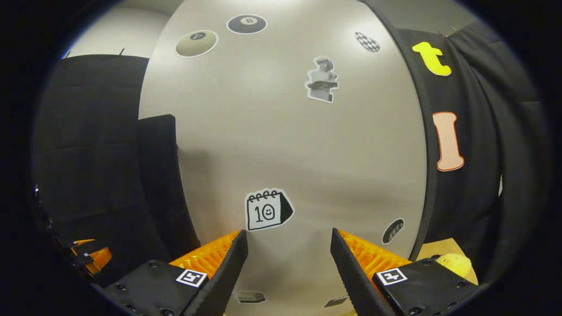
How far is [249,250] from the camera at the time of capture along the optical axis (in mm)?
140

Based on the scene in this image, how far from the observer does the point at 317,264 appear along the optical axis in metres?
0.153

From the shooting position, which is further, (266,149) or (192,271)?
(266,149)

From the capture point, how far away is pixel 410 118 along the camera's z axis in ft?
0.591

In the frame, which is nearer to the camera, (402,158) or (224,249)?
(224,249)

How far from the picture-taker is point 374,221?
167 millimetres

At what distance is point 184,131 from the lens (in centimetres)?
12.9

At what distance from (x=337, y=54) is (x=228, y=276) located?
0.248 m

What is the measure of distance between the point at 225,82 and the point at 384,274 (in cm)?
19.5

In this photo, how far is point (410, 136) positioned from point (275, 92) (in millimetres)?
183

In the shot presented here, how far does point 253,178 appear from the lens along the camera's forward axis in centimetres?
14.1

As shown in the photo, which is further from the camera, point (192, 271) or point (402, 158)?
point (402, 158)

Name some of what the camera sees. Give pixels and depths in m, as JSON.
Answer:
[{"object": "cabinet door", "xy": [287, 141], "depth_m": 0.145}]

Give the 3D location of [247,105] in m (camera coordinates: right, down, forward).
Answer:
(-0.029, -0.051, 0.139)

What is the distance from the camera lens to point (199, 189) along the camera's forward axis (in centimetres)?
13.2

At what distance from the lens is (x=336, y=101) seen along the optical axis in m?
0.153

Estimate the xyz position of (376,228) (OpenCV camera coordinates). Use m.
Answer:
(0.114, 0.096, 0.169)

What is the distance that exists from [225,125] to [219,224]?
0.097 metres
